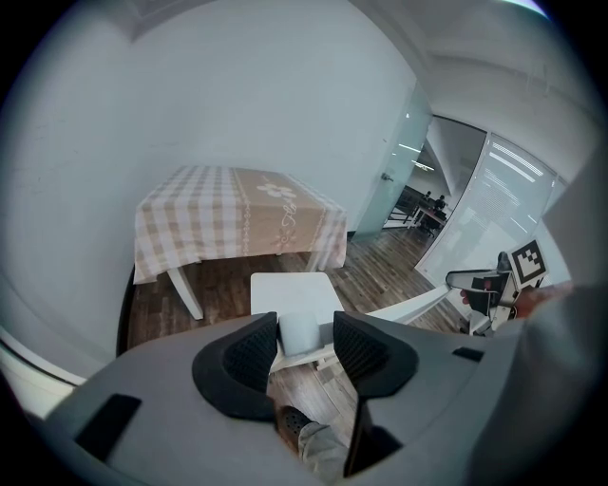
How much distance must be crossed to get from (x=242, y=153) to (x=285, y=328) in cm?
108.8

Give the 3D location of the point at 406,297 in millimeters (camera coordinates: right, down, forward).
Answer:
(1140, 612, 1375)

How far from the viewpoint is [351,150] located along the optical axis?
1.226 meters

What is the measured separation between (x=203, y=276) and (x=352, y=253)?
1628mm

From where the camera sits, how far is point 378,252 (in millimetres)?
2000

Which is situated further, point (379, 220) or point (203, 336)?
point (379, 220)

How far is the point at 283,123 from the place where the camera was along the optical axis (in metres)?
0.837

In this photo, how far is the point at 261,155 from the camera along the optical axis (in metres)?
0.908

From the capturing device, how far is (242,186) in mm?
554

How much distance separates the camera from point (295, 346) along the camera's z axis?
8.8 centimetres

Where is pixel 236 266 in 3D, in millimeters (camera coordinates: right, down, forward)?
(-580, 190, 1127)

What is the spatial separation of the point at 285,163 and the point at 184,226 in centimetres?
90.7

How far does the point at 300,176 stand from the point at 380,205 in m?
1.291

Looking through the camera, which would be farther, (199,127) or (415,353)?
(199,127)

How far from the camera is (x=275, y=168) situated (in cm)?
101.8

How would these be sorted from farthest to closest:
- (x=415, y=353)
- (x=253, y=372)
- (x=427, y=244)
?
(x=427, y=244) → (x=253, y=372) → (x=415, y=353)

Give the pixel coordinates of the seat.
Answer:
(295, 288)

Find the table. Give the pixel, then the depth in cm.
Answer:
(219, 214), 40.1 cm

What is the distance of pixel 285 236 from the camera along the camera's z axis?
0.584 metres
